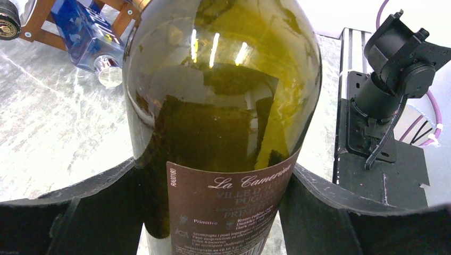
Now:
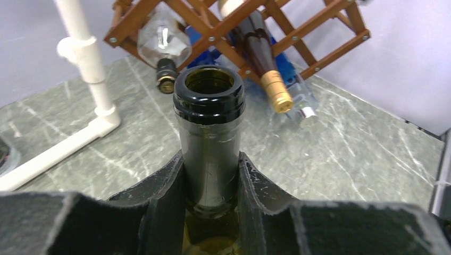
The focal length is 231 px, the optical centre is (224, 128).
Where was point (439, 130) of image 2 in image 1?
[337, 33]
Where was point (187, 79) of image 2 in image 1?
moved
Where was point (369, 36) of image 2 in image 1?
out of view
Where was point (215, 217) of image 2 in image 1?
moved
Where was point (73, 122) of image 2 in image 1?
out of view
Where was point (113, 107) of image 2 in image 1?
out of view
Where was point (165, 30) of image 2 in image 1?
out of view
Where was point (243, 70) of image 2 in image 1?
[124, 12]
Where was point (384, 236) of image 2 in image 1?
on the gripper
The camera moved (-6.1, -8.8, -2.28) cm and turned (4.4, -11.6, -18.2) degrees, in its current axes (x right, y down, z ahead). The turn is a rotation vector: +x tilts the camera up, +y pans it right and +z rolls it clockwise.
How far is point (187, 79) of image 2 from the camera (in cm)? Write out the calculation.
Same point in image 1: it moved, so can't triangulate
Depth by eye: about 9.0 cm
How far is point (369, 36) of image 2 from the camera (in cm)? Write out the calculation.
Same point in image 1: out of view, so can't triangulate
Depth by eye: about 45.0 cm
